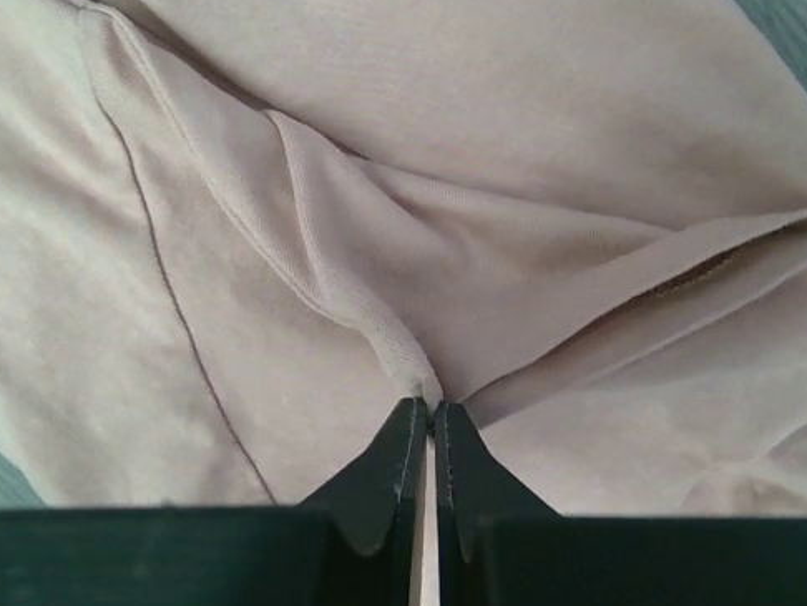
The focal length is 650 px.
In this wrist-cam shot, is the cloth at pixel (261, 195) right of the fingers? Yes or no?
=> no
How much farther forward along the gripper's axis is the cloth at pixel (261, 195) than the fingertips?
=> 1.8 in
